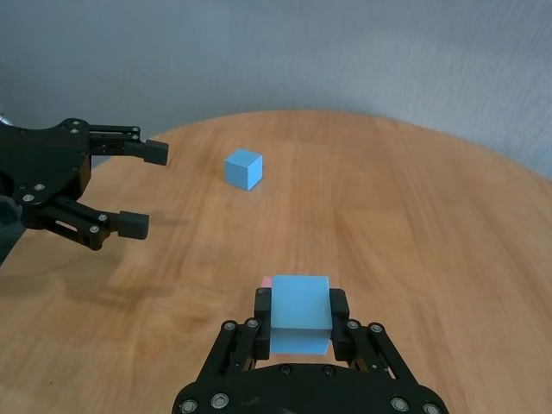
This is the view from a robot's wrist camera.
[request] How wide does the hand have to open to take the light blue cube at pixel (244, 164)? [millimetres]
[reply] 39 mm
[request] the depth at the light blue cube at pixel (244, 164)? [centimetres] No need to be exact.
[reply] 36 cm
